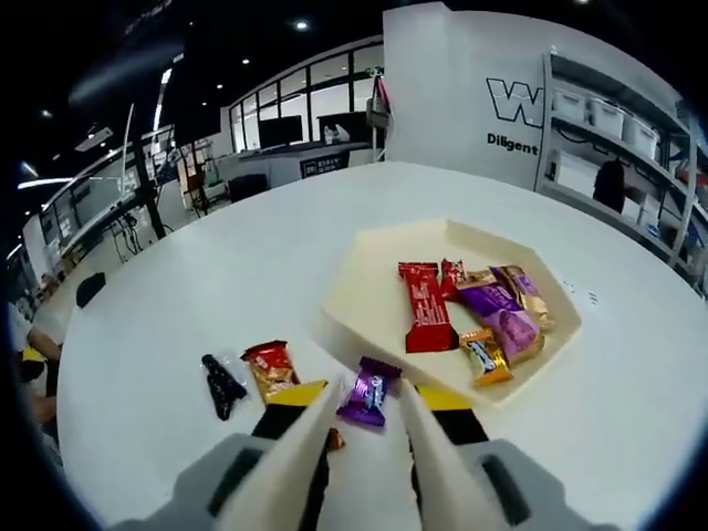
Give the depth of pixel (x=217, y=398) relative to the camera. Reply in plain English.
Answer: The camera is 4.5 inches from pixel (x=217, y=398).
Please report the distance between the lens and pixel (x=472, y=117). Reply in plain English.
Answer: 68.4 inches or so.
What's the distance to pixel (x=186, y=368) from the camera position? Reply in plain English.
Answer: Maybe 5.3 inches.
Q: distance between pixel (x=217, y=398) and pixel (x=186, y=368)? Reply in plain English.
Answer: Around 2.1 inches, point to point.
